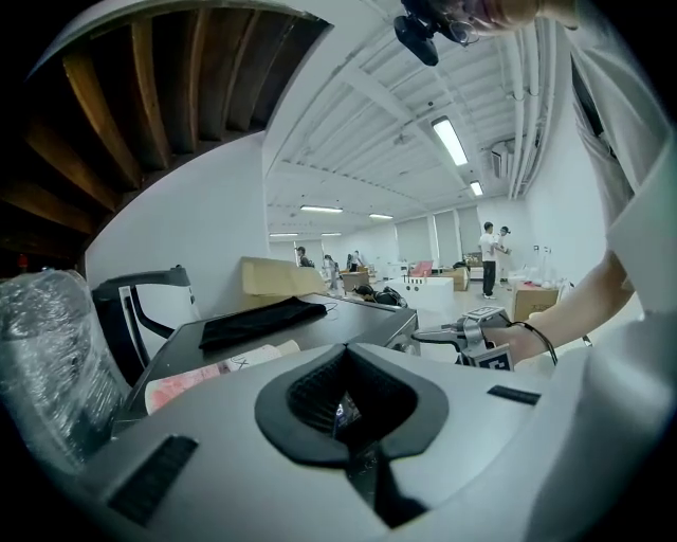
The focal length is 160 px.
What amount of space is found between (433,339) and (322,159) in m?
2.719

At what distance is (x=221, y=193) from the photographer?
1.163 meters

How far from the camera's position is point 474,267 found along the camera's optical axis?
4308 mm

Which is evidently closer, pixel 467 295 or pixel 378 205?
pixel 467 295

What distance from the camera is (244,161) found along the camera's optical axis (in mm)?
1273

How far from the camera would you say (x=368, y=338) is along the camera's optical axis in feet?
0.914

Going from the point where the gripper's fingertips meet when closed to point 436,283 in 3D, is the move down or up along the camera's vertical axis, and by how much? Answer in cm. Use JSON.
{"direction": "down", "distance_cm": 24.4}

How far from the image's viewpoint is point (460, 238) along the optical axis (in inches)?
181.08

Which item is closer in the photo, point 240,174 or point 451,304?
point 240,174

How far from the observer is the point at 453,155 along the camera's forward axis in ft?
5.198

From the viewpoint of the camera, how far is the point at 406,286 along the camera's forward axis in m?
3.380

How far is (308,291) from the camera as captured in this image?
3.336ft

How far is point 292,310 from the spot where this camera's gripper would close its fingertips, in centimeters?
41.1

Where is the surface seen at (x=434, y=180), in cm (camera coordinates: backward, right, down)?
(-302.3, 211.5, -199.0)

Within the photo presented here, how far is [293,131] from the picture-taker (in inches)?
50.46

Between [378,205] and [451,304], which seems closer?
[451,304]

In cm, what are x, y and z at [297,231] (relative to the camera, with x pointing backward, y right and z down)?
(-516.1, -143.1, -125.1)

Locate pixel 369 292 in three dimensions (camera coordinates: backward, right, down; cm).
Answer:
(-228.3, 42.7, 35.4)

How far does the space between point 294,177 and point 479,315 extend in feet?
9.242

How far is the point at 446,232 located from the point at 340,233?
12.293ft

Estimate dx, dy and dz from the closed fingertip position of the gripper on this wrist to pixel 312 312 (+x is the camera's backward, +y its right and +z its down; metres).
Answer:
(-0.345, -0.090, 0.077)

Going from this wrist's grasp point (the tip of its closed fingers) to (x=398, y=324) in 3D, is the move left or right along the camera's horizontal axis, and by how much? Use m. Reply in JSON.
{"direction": "right", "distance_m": 0.114}

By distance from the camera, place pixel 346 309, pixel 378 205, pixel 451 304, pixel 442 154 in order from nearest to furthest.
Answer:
pixel 346 309 → pixel 442 154 → pixel 451 304 → pixel 378 205

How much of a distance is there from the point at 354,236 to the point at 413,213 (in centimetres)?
217.1

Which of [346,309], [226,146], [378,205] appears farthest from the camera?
[378,205]

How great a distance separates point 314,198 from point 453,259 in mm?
4828

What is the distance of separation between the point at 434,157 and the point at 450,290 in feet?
8.510
